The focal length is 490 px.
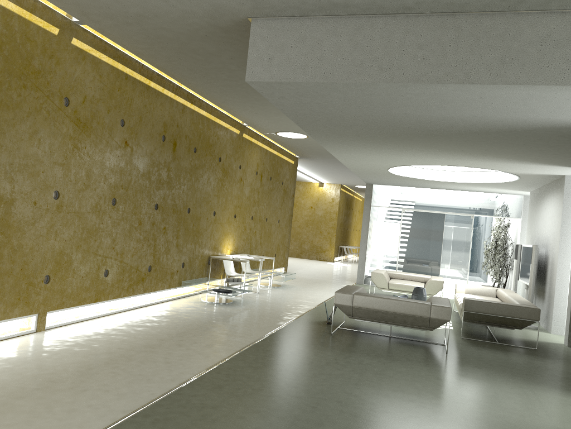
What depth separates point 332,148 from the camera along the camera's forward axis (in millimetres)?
8095

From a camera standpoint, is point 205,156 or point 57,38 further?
point 205,156

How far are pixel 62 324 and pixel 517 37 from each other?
5369 mm

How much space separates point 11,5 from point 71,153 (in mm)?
1549

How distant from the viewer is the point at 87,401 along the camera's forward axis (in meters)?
3.51

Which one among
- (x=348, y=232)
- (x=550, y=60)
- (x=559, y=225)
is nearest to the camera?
(x=550, y=60)

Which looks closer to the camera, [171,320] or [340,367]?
[340,367]

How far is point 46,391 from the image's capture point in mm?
3612

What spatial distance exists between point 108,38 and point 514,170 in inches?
265

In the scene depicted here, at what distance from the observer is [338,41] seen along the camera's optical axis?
4.46m

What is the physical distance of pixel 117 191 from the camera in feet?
20.5

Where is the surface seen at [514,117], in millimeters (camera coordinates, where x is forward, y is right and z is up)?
(5007, 2318, 985)

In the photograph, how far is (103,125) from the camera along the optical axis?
5.90 meters

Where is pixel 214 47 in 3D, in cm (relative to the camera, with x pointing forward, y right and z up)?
(561, -81, 189)

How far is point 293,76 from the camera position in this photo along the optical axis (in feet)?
15.0

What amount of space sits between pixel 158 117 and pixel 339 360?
13.6 ft

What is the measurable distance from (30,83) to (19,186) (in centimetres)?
100

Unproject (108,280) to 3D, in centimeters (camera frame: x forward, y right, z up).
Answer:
(625, -224, -84)

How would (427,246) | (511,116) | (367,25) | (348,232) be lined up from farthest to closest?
1. (348,232)
2. (427,246)
3. (511,116)
4. (367,25)

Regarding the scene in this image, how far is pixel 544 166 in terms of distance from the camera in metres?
7.74

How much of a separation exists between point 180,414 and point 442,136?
4.62 metres

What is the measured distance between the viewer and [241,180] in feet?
33.4

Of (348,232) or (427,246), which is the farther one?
(348,232)
